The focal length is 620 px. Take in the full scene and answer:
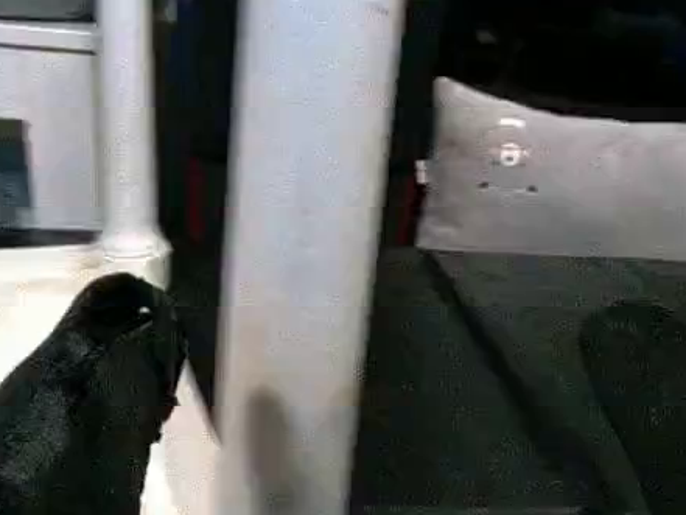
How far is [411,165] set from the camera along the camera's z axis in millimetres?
737

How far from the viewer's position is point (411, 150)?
728 mm

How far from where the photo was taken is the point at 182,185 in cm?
70.8

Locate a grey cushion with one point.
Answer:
[582,187]

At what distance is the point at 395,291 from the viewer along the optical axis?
530mm
